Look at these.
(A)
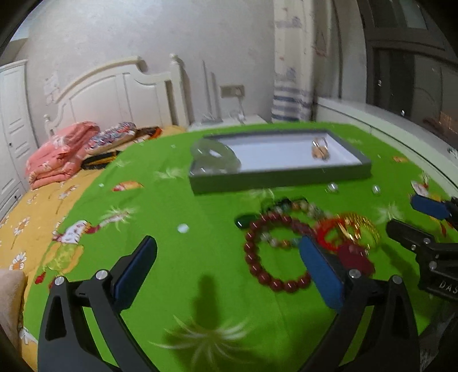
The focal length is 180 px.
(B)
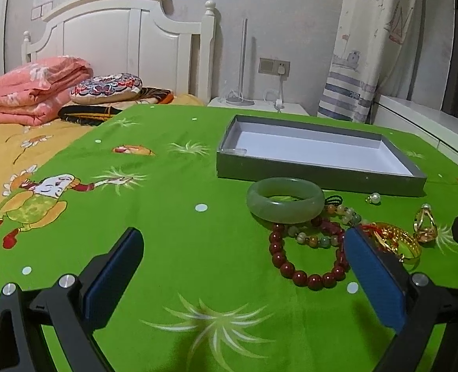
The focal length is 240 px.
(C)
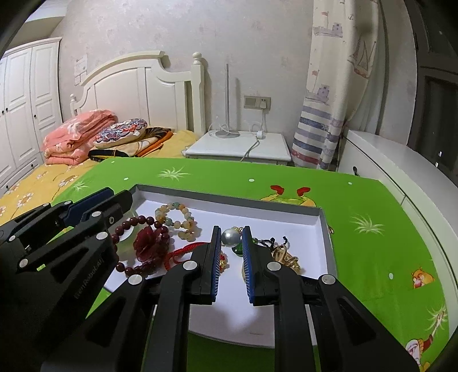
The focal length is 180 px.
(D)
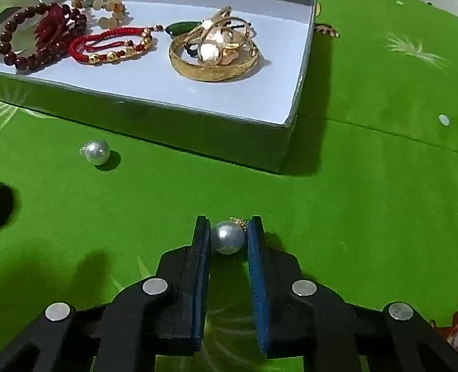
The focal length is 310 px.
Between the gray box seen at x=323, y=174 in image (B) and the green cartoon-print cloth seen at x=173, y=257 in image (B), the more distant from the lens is the gray box.
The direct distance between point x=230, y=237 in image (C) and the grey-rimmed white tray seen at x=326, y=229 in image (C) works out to one hundred thirty-one millimetres.
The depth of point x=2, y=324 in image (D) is one hundred four millimetres.
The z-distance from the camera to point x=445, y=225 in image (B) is two hundred fourteen millimetres.
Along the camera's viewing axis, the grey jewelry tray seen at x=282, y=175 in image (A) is two hundred twenty-six millimetres out.
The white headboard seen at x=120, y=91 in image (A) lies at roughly one thousand seventeen millimetres from the camera.
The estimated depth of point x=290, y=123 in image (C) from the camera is one thousand seventy millimetres.
